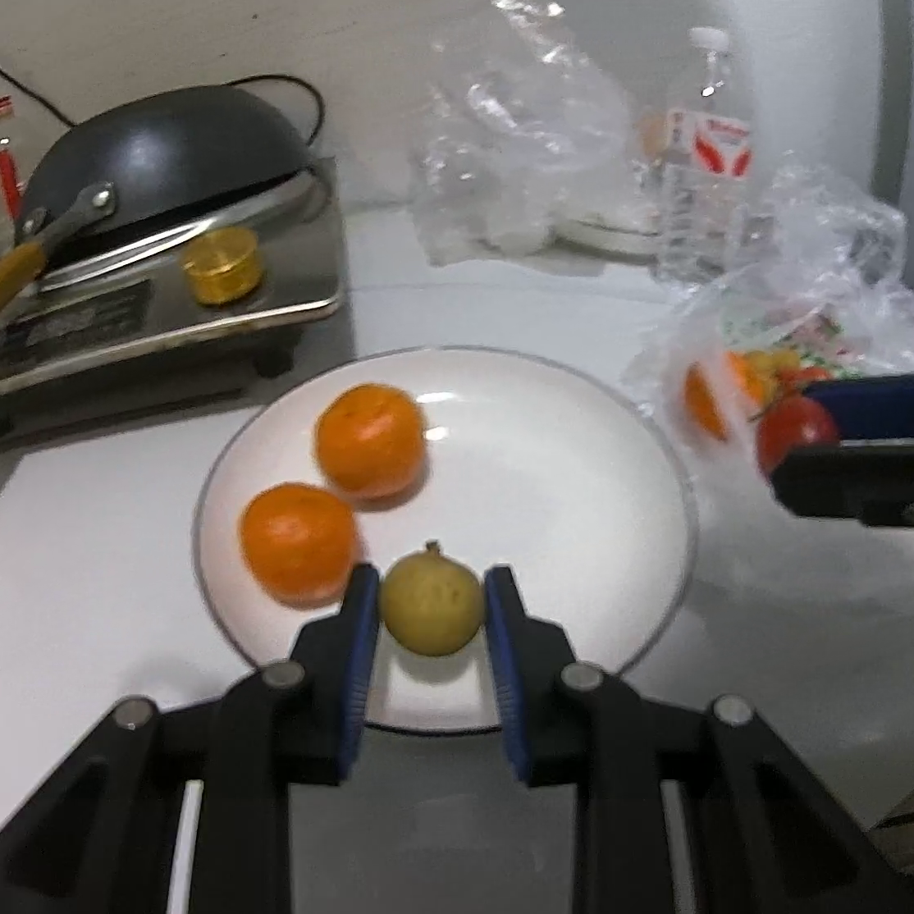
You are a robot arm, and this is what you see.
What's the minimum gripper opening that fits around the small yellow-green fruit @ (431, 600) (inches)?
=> about 1.0 inches
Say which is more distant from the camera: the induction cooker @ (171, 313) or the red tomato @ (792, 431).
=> the induction cooker
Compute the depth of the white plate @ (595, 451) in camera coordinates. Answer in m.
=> about 0.204 metres
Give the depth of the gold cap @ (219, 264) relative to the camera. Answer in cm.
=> about 20.2 centimetres
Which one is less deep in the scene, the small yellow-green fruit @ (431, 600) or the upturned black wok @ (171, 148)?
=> the small yellow-green fruit
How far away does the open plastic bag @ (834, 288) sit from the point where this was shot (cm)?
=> about 24.3 centimetres
